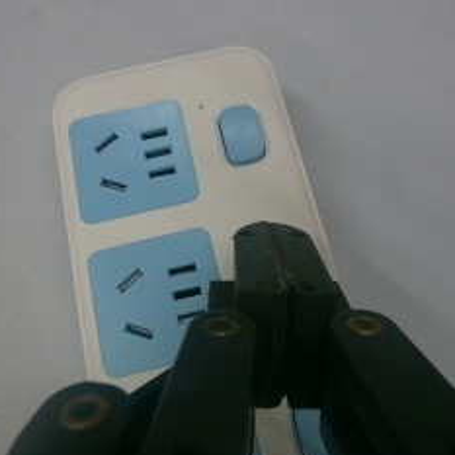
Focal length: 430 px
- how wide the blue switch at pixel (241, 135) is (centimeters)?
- 1.1 cm
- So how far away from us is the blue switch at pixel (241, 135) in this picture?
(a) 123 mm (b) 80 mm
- a
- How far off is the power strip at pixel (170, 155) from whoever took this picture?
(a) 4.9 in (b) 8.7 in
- a
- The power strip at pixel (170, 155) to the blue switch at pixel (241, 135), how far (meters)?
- 0.021 m
